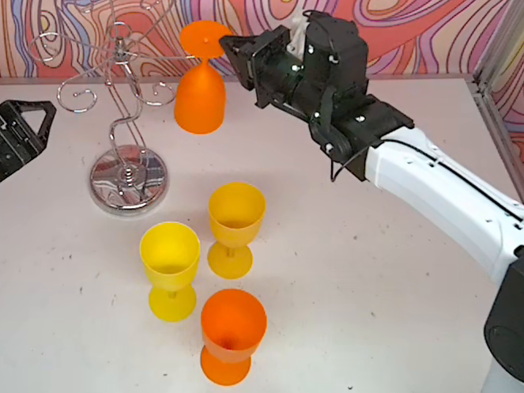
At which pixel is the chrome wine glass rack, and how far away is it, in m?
(126, 179), 1.050 m
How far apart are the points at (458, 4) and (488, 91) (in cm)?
25.2
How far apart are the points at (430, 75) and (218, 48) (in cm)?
70.0
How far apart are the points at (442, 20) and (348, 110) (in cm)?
65.3
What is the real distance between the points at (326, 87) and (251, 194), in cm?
26.4
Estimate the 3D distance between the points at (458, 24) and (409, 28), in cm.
10.1
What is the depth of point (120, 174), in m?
1.047
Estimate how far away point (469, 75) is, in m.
1.286
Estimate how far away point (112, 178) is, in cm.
104.4
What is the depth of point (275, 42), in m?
0.724
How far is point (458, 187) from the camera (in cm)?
54.9
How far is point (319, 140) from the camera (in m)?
0.649
